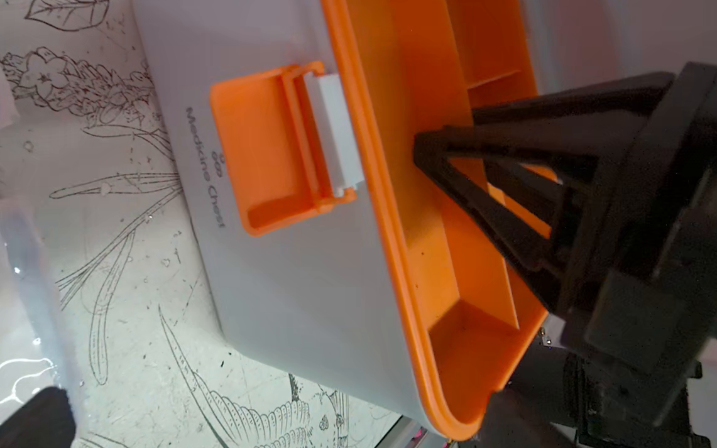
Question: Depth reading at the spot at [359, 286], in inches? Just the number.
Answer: 6.1

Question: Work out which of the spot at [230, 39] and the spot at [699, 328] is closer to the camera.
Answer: spot at [699, 328]

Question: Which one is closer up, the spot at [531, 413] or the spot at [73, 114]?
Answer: spot at [531, 413]

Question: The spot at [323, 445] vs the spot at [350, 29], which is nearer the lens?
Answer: spot at [350, 29]

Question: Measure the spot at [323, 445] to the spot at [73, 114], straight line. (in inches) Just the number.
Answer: 9.6

